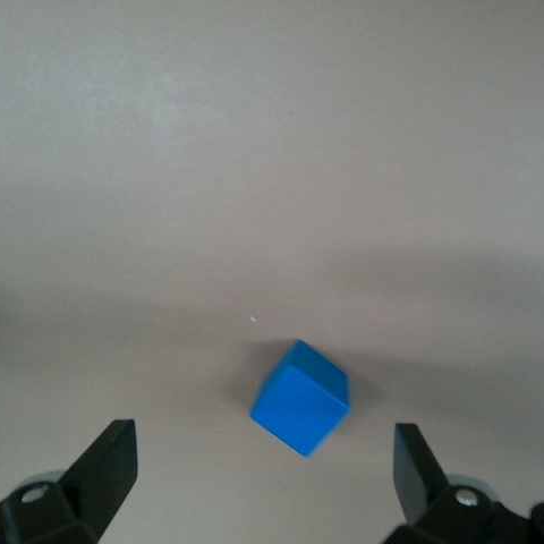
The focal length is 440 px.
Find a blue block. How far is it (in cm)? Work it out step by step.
Location: (300, 398)
Edges: (276, 436), (331, 362)
Size in pixels = √((331 - 276)² + (436 - 362)²) = 92 px
Physical size ≈ 6.5 cm
Distance from the camera = focal length × physical size / size in pixels = 440 × 6.5 / 92 = 31.1 cm
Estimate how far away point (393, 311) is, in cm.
31.8
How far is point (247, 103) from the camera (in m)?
0.296
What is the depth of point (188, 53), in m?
0.292
